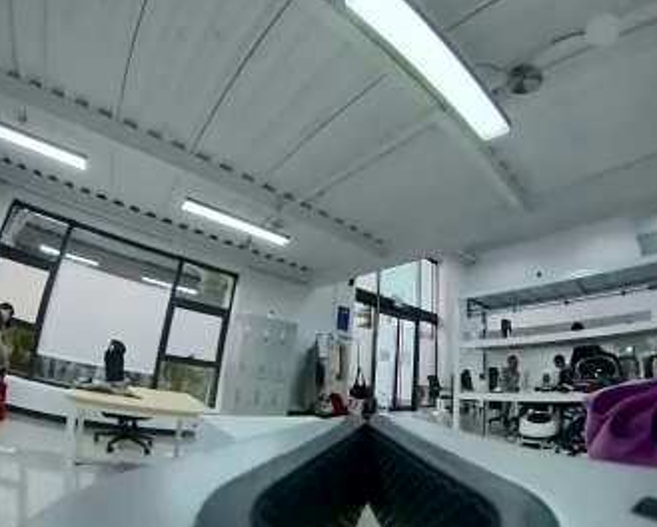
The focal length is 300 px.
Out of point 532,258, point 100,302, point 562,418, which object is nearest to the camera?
point 562,418

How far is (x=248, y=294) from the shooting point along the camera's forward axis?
16.351 feet

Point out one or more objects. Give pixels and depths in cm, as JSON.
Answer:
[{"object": "cloth", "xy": [624, 424], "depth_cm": 12.6}]

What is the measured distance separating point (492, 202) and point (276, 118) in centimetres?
226.5

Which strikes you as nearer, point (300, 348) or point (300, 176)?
point (300, 176)

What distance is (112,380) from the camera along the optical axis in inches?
114.36

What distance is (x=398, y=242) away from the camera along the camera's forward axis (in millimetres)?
3990

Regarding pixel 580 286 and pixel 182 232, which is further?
pixel 182 232

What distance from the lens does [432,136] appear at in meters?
2.18

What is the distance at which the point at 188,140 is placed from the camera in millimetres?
2554

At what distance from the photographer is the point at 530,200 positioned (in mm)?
2625

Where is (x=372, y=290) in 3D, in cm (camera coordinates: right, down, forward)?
(82.1, 50.6, 557.7)

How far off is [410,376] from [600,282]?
13.829 ft

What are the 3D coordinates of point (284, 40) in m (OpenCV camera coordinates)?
(-0.295, -1.357, 1.614)

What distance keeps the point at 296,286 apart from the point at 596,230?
5.83m

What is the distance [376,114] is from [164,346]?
4.18m

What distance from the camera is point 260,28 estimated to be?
1.55 m

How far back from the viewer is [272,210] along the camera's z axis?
3.19m
